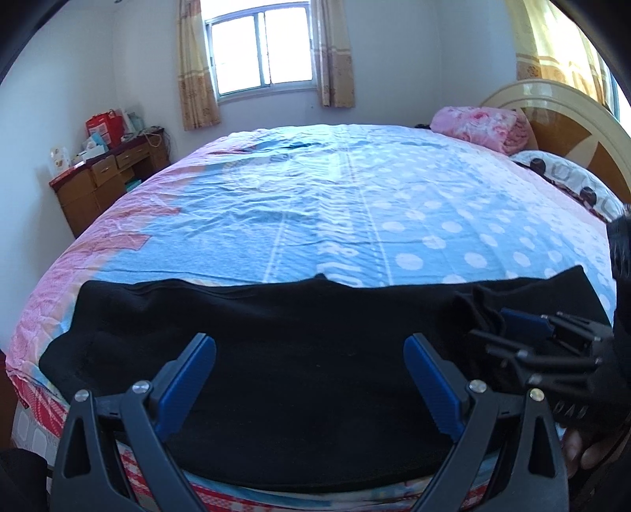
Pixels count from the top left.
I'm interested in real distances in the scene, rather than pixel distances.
If I drew a straight line from pixel (452, 403) to pixel (202, 110), how long would it be?
About 252.9 cm
What is the distance between the camera and pixel (202, 110)?
About 176.5 cm
Camera distance of pixel (410, 349)?
About 10.3 cm
I need to know which of pixel (167, 315) and pixel (406, 101) is farther from the camera.
Pixel (406, 101)
Which is nearer to the camera, would you say: pixel (237, 418) or pixel (285, 341)?
Pixel (237, 418)
Tell me the distance between pixel (406, 101) and pixel (285, 341).
About 253.8 cm
How far back from the lens is pixel (452, 403)?
About 6.1 cm
